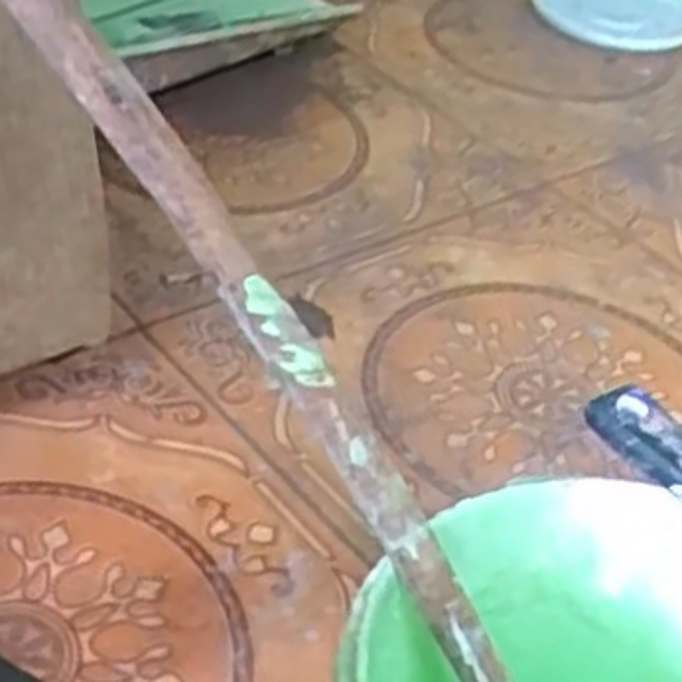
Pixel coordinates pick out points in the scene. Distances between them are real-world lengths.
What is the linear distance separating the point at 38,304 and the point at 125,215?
0.880 feet

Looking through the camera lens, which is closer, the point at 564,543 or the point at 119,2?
the point at 564,543

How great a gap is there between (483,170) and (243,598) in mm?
508

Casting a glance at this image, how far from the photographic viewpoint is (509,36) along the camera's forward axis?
1.303m

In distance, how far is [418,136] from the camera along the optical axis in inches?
43.69

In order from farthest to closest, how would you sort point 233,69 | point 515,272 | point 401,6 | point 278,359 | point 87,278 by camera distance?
1. point 401,6
2. point 233,69
3. point 515,272
4. point 87,278
5. point 278,359

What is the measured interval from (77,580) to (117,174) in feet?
1.279

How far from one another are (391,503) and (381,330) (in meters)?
0.459

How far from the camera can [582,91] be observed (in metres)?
1.220

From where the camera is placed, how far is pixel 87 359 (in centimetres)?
81.4

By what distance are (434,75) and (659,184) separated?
250 millimetres

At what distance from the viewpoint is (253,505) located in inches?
29.28

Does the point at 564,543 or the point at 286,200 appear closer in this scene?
the point at 564,543

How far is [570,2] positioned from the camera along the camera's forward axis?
135.1 cm

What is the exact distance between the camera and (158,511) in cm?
73.0

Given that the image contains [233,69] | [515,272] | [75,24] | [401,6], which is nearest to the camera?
[75,24]

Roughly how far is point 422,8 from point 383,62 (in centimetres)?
12.9

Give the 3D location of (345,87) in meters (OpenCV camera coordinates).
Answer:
(0.004, -0.234, 1.170)

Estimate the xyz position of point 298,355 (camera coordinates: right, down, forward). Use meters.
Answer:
(-0.014, 0.005, 0.426)

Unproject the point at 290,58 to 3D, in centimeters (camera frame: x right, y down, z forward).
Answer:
(-4.8, -26.6, 118.9)

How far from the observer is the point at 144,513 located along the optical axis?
0.727 meters

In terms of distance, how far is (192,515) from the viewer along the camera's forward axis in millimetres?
733

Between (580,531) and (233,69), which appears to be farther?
(233,69)
